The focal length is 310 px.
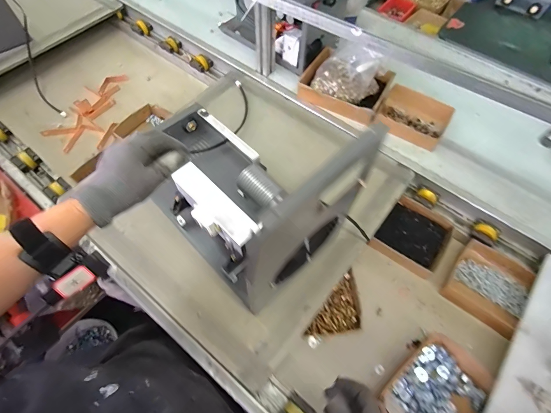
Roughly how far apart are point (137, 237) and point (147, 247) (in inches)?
1.31

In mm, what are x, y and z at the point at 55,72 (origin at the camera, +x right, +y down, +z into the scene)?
(-753, -460, 1066)

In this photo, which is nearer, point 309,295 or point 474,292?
point 309,295

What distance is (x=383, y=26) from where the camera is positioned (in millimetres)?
1100

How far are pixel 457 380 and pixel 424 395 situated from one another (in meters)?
0.079

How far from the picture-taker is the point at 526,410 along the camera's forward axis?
1.824 feet

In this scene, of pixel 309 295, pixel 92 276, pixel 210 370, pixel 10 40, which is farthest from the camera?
pixel 10 40

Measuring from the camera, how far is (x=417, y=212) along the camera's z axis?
0.787 metres

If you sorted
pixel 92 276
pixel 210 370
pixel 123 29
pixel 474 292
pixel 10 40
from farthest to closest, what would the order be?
pixel 123 29, pixel 10 40, pixel 474 292, pixel 210 370, pixel 92 276

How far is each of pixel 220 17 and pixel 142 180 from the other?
99.0cm

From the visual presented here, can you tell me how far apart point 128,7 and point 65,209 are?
112.7 centimetres

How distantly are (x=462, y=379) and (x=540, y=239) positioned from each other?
0.352 metres

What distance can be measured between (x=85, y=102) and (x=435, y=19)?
1.266m

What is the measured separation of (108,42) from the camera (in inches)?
44.69

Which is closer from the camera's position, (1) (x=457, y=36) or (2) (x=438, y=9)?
(1) (x=457, y=36)

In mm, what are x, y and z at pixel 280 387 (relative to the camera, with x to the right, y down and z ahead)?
(8, 341, 586)

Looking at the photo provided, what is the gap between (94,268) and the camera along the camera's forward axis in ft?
1.213

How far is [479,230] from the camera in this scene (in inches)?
29.10

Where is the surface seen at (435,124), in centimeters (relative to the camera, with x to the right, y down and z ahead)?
(42.9, -21.8, 83.3)

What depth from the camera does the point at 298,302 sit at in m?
0.614

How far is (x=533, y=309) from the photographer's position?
62.0cm

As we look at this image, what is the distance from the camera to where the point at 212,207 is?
0.634m
